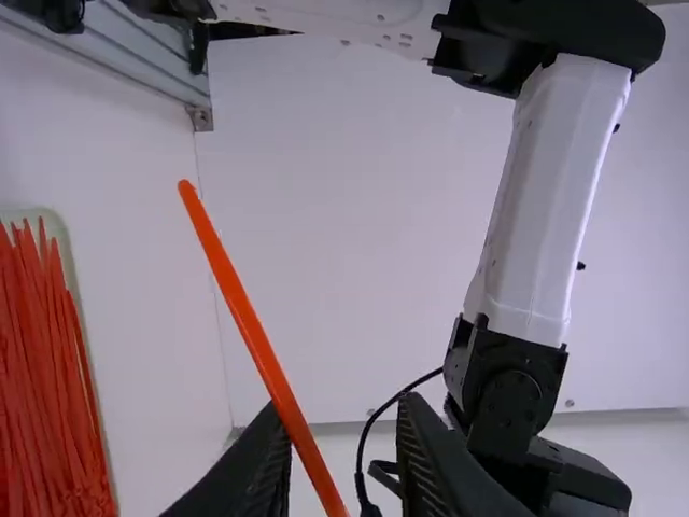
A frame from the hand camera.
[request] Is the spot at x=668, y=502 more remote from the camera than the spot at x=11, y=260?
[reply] Yes
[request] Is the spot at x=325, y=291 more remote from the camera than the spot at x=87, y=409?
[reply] Yes
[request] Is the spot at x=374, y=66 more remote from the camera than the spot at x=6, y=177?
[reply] Yes
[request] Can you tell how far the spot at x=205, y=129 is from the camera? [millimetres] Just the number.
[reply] 791
